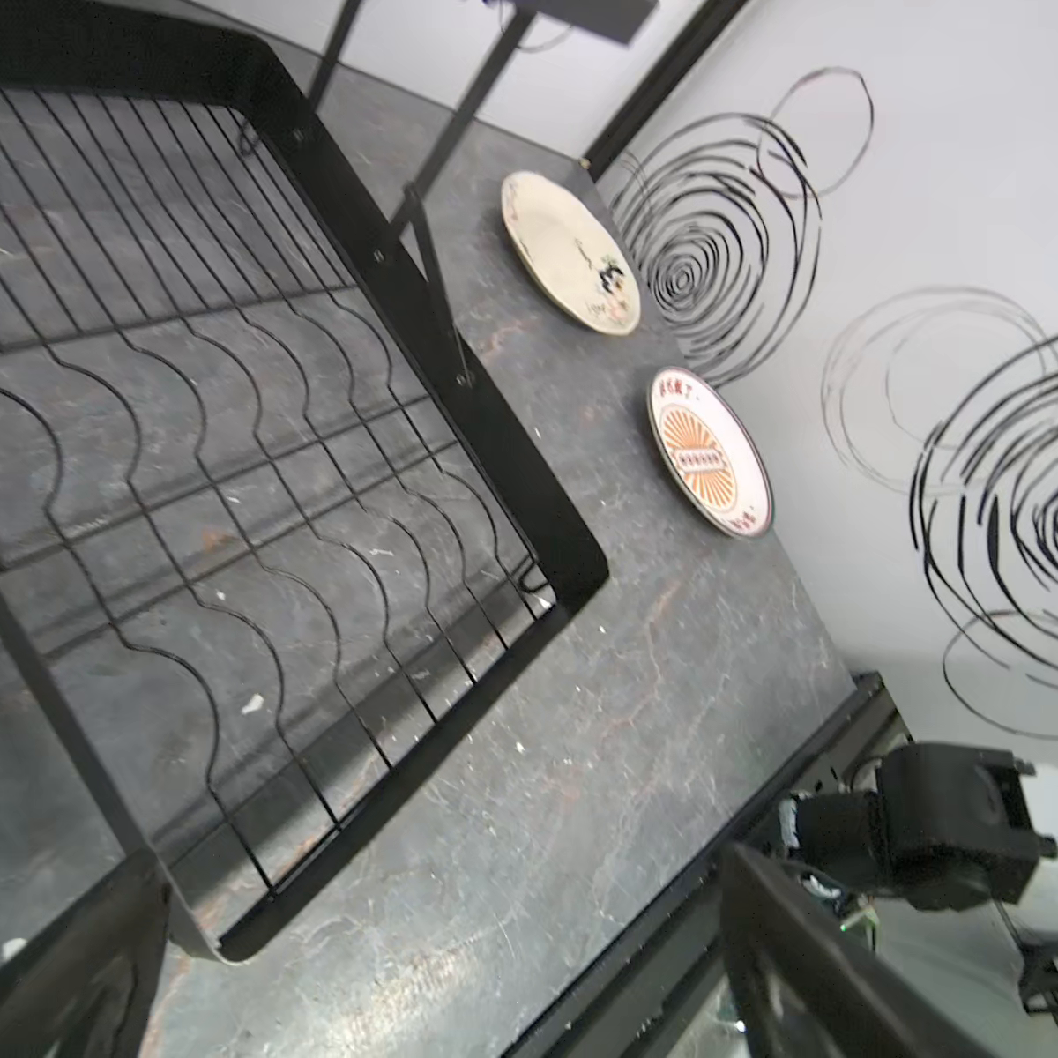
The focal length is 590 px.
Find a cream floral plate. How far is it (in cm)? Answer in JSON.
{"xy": [571, 255], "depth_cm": 65.9}
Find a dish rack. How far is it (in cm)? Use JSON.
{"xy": [249, 504], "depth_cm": 32.3}
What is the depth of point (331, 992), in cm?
26.0
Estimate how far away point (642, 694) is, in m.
0.450
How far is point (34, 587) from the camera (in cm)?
25.5
